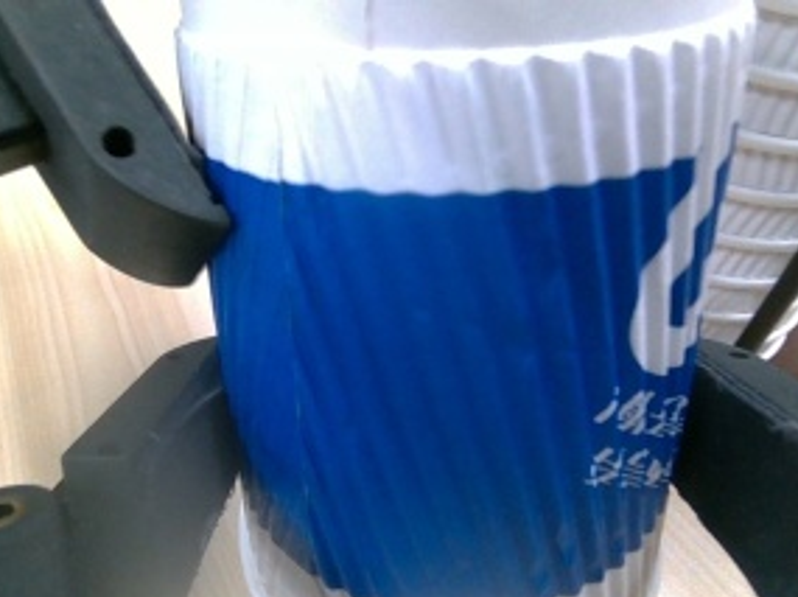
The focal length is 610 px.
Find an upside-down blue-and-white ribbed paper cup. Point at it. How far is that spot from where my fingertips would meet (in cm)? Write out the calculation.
Where the fingertips would meet: at (441, 370), depth ≈ 11.2 cm
Upside-down blue-and-white ribbed paper cup: at (446, 351), depth ≈ 5.7 cm
Forward = object depth - fingertip depth = 5.7 - 11.2 = -5.5 cm
Right of the fingertips ≈ -0.4 cm
Down from the fingertips ≈ -0.5 cm
Total distance = sqrt(forward^2 + right^2 + down^2) = sqrt((-5.5)^2 + (-0.4)^2 + (-0.5)^2) = 5.5 cm
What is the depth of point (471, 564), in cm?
6.7
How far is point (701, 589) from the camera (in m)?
0.18
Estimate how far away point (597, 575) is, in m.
0.07
